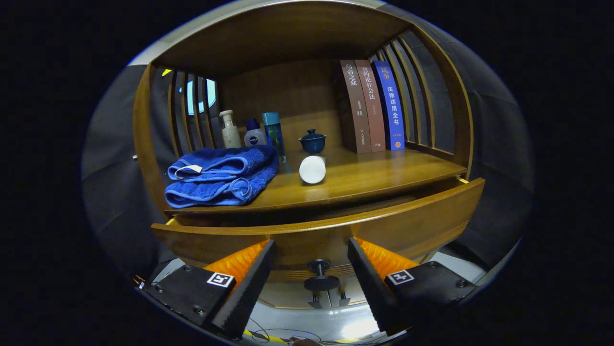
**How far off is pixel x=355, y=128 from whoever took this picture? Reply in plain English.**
Looks like 31.5cm.

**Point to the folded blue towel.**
x=220, y=178

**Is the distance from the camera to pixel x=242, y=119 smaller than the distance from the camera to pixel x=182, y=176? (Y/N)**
N

